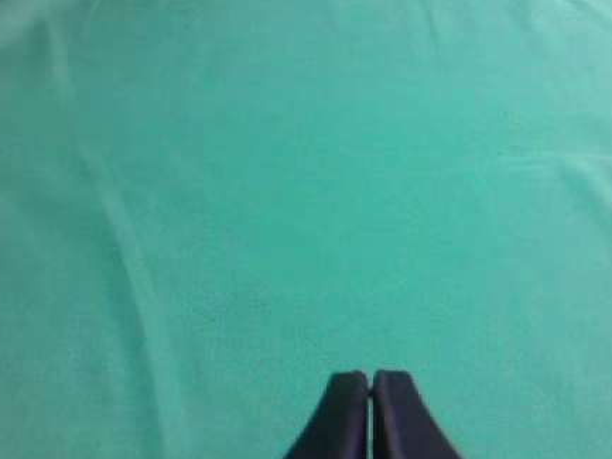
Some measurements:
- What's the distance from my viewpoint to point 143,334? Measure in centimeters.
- 31.4 cm
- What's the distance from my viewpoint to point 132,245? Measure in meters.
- 0.362 m
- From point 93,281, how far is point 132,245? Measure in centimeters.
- 2.8 cm
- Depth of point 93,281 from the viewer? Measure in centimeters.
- 34.4 cm
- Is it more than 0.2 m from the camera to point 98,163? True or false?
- true
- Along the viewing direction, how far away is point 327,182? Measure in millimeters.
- 384 mm
